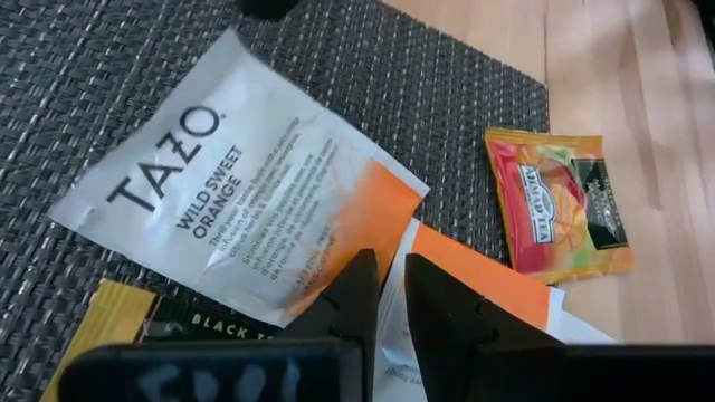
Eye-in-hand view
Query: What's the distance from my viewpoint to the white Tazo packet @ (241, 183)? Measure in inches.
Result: approx. 4.1 inches
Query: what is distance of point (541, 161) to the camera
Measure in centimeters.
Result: approx. 15.9 centimeters
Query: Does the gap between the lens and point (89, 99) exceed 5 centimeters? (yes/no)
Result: yes
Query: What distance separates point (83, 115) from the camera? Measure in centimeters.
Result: approx. 9.3 centimeters
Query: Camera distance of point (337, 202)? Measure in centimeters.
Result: approx. 11.3 centimeters
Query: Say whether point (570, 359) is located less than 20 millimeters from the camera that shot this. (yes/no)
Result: no
